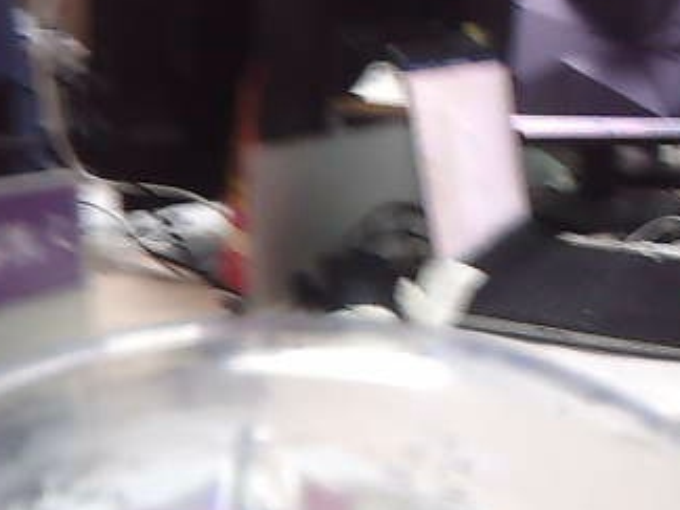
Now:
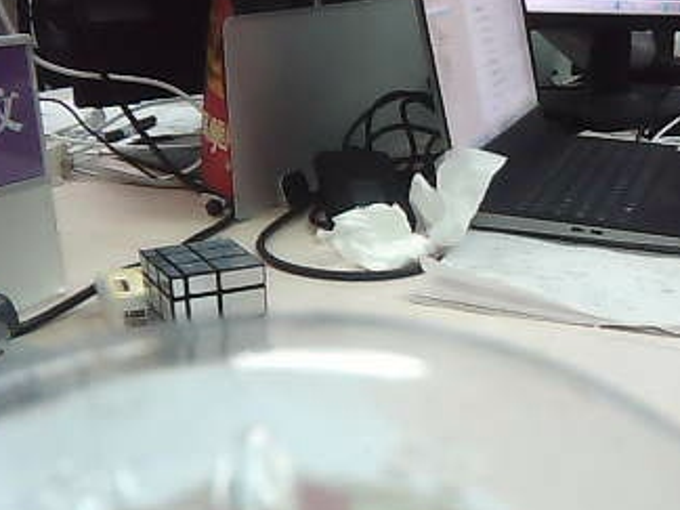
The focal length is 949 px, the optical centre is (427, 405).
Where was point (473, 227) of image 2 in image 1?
[449, 325]
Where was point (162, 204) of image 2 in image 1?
[183, 298]
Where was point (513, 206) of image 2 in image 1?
[486, 308]
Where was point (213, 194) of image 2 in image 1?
[226, 290]
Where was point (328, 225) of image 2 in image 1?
[326, 321]
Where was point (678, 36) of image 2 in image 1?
[664, 147]
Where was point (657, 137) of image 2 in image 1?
[629, 242]
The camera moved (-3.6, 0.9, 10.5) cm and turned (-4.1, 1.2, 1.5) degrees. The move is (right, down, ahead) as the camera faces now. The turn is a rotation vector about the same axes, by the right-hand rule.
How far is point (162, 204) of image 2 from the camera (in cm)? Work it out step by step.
In image 1: (183, 298)
Lens distortion: small
Corrected for the turn = (183, 298) rotated by (4.1, -1.2, -1.5) degrees = (155, 235)
Parallax in y = 235 − 204 = 31 px
Pixels from centre = 235 − 405 = -170 px
Depth = (focal length × move down − pixels from centre × move ahead) / parallax = (949 × 0.9 − (-170) × 10.5) / 31 = (854.1 − (-1785)) / 31 = 2639.1 / 31 = 85.1 cm
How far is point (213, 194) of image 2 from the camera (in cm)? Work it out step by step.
In image 1: (226, 290)
Lens distortion: small
Corrected for the turn = (226, 290) rotated by (4.1, -1.2, -1.5) degrees = (199, 225)
Parallax in y = 225 − 194 = 31 px
Pixels from centre = 225 − 405 = -180 px
Depth = (focal length × move down − pixels from centre × move ahead) / parallax = (949 × 0.9 − (-180) × 10.5) / 31 = (854.1 − (-1890)) / 31 = 2744.1 / 31 = 88.5 cm
